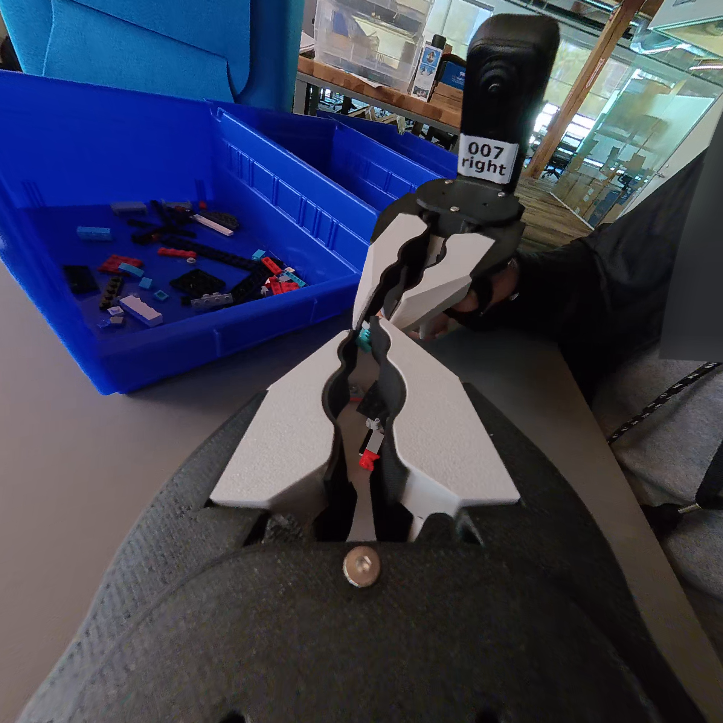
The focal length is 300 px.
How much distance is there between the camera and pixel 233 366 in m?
0.231

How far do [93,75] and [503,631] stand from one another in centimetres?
61.5

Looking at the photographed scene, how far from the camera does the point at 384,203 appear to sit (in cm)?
47.0

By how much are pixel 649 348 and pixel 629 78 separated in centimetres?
685.7

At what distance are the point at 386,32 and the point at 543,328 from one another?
1.470m

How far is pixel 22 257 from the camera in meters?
0.121

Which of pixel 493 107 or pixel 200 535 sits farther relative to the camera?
pixel 493 107

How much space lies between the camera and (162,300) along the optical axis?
0.825 feet

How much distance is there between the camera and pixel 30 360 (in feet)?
0.631

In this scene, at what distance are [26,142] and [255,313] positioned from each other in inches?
11.27

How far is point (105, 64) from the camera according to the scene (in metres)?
0.366

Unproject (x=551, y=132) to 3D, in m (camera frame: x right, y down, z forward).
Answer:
(3.005, -3.619, 4.799)

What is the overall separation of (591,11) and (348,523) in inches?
295.78

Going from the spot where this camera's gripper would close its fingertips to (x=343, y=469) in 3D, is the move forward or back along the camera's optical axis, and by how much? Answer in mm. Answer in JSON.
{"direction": "forward", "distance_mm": 42}

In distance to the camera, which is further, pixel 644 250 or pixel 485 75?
pixel 644 250

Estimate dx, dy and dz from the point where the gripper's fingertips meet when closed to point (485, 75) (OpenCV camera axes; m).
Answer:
(0.068, -0.143, 0.016)

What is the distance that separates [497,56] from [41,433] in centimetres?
31.6

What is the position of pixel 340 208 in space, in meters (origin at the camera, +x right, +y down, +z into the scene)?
(-0.018, -0.134, 0.264)

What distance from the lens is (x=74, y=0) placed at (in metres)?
0.335

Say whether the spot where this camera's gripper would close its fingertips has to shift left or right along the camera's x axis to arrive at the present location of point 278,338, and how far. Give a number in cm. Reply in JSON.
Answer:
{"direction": "left", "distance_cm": 7.2}

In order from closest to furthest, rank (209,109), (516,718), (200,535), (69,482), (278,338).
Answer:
(516,718) → (200,535) → (69,482) → (278,338) → (209,109)

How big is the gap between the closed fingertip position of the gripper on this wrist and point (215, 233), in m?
0.291

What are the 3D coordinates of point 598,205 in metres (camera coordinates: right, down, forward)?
(3.541, -2.341, 4.538)

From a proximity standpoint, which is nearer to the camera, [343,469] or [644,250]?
[343,469]

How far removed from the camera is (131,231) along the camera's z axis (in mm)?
310

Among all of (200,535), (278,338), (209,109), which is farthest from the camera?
(209,109)

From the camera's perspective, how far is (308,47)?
48.82 inches
